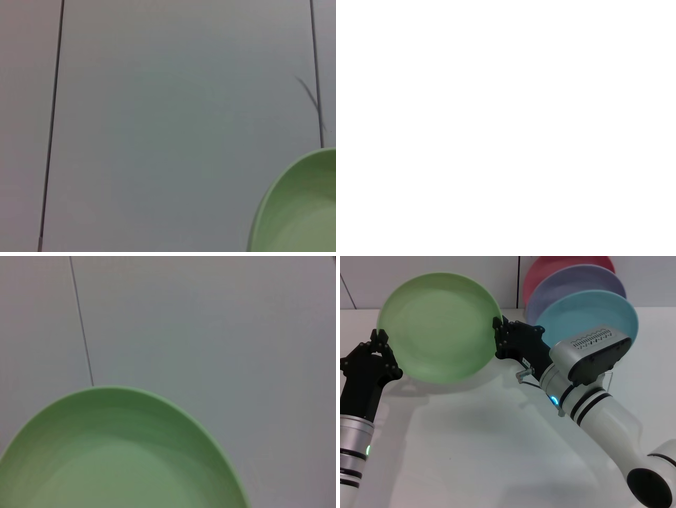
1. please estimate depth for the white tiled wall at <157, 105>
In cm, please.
46.2 centimeters
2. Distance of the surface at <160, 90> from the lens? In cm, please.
46.7 centimeters
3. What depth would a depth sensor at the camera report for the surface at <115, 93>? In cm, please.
45.9 centimeters
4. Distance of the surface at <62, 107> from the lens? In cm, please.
44.7 centimeters
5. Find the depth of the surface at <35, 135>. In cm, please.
43.6 centimeters
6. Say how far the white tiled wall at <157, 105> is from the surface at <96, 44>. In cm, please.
12.7 centimeters
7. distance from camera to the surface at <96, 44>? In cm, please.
46.9 centimeters
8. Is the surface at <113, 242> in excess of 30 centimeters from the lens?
Yep
